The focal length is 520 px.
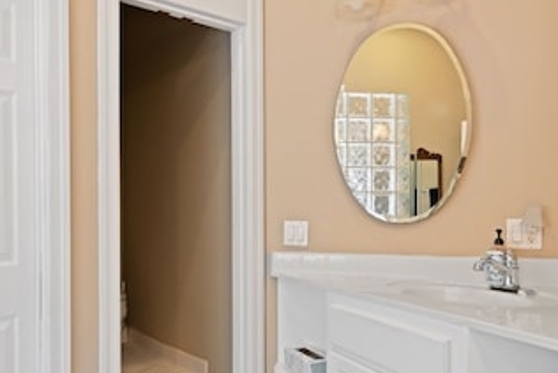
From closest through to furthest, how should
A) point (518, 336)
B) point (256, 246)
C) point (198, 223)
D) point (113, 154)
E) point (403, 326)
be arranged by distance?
1. point (518, 336)
2. point (403, 326)
3. point (113, 154)
4. point (256, 246)
5. point (198, 223)

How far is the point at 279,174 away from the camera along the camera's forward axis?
2322mm

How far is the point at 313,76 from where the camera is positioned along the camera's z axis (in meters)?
2.32

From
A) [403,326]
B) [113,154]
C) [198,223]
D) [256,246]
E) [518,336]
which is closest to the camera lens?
[518,336]

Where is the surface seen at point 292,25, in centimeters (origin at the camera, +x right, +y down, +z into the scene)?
(5, -70, 235)

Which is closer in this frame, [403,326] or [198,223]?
[403,326]

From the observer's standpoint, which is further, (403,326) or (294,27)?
(294,27)

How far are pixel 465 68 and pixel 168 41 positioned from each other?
1.68 m

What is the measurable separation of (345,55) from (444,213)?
779 mm

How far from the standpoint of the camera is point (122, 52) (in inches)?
140

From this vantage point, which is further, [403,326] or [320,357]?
[320,357]

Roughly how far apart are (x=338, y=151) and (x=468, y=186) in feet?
1.77

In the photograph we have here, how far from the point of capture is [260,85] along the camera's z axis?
2.32 m

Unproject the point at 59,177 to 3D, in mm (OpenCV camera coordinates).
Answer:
(-755, -28, 1745)

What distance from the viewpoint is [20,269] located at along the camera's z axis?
5.61 ft

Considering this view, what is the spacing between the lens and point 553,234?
2070 millimetres

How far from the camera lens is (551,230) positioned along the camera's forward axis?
207 centimetres

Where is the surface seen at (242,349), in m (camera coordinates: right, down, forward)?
(-0.16, 0.72, 2.26)

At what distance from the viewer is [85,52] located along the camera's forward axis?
185 cm

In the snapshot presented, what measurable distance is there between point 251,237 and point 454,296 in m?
0.85

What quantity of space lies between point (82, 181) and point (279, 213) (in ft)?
2.84

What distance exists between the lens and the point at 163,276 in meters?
3.14

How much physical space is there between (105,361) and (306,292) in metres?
0.88
